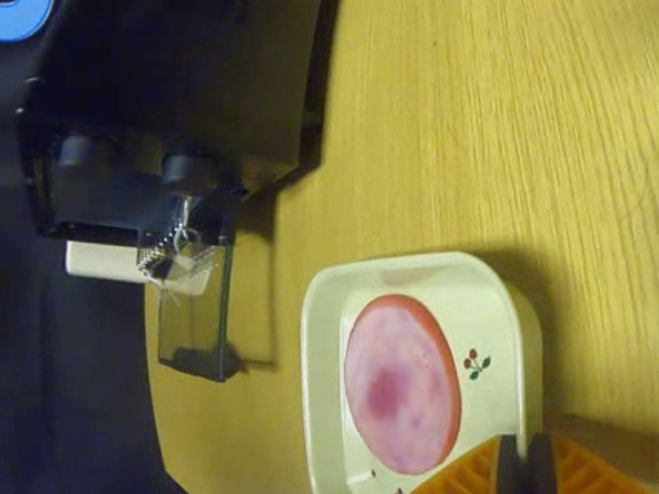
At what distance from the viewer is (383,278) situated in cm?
20.7

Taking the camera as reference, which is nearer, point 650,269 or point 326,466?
point 650,269

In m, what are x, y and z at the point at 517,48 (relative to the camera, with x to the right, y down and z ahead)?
(0.073, -0.098, 0.189)

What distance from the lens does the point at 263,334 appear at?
38.8cm

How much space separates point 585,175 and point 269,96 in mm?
209

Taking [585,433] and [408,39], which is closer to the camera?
[585,433]

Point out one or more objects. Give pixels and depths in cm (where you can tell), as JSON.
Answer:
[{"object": "white plate", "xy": [508, 315]}, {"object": "black toaster oven", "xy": [184, 53], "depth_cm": 27.3}]

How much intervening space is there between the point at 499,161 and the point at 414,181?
56 millimetres

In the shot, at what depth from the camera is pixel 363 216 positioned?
10.92 inches

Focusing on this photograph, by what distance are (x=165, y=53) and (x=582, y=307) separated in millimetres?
264

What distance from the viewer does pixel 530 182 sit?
17.8 centimetres

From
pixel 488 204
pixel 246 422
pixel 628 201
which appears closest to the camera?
pixel 628 201

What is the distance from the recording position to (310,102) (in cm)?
36.1

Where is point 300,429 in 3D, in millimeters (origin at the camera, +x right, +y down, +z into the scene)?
(-29, 142, 333)

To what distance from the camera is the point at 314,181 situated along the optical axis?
1.097 ft

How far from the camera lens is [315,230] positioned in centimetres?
32.4

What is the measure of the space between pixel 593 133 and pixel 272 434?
341 millimetres

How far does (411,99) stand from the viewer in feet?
0.823
